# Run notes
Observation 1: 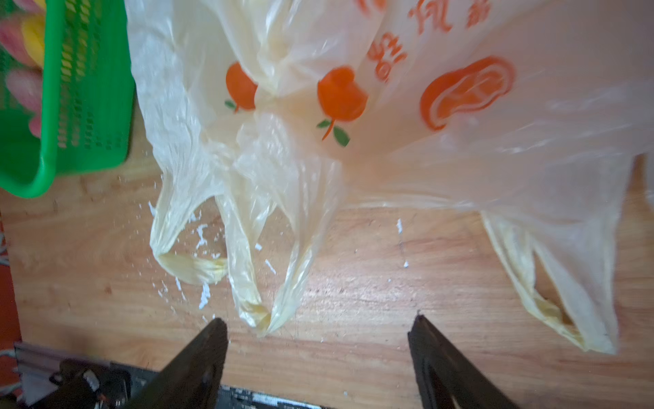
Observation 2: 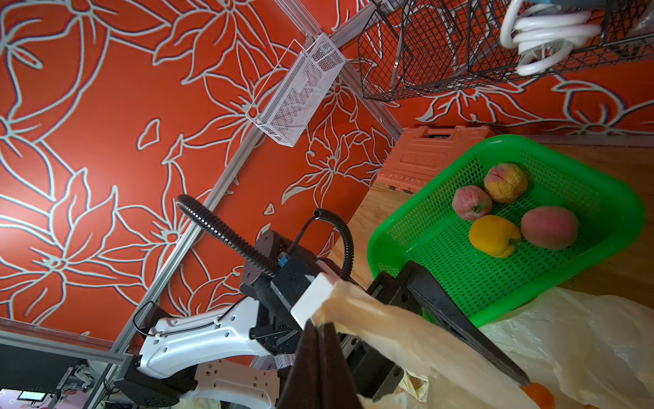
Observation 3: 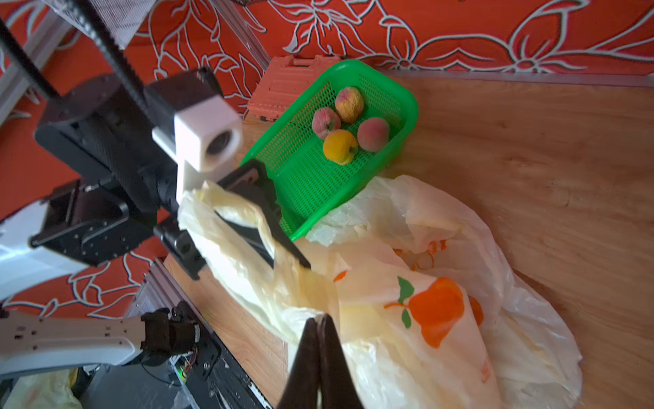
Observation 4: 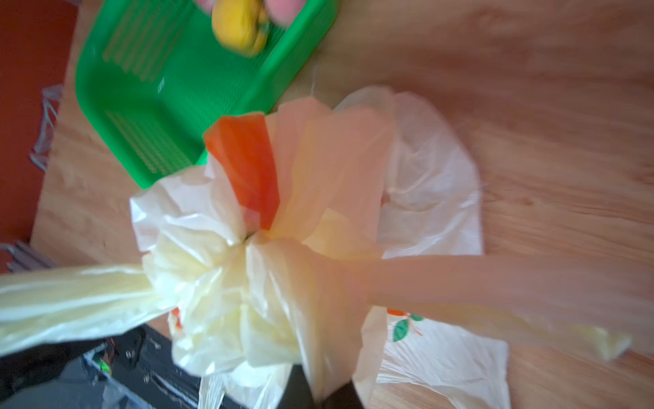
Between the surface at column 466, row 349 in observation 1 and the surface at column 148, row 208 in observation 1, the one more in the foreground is the surface at column 466, row 349 in observation 1.
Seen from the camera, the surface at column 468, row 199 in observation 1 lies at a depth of 7.3 in.
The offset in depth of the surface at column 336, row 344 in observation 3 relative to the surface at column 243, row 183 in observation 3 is -4.6 in.
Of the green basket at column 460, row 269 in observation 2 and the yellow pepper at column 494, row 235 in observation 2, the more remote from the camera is the green basket.
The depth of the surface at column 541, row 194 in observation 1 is 6.8 in.
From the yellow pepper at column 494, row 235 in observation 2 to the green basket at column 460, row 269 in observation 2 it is 4.2 in.
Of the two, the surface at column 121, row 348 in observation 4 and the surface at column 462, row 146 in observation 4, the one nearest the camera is the surface at column 462, row 146 in observation 4.
